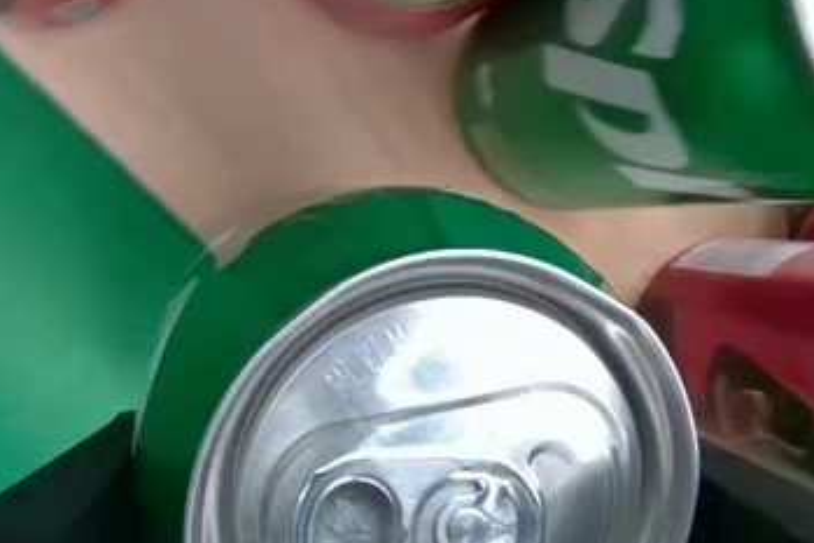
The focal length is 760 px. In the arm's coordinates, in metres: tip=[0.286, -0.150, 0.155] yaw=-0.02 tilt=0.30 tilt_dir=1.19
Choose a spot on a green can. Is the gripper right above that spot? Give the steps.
Green can: pixel (439, 490)
Going straight down, the gripper lands at: (403, 451)
Offset right in the image ≈ -0.004 m
Offset up in the image ≈ 0.006 m (measured parallel to the ground, though from here the point appears below the landing spot)
Image right, in the arm's axes = (cos(yaw), sin(yaw)) = (cos(-0.02), sin(-0.02)) = (1.000, -0.020)
Image up, in the arm's axes = (-sin(yaw), cos(yaw)) = (0.020, 1.000)
Move = offset right × image right + offset up × image up = -0.004 × (1.000, -0.020) + 0.006 × (0.020, 1.000) = (-0.004, 0.006) m
New position = tip + move = (0.286, -0.150) + (-0.004, 0.006) = (0.282, -0.144) m
Distance to move = √((-0.004)² + 0.006²) = 0.007 m
Lined up (within 0.02 m)? 0.007 < 0.02, so yes
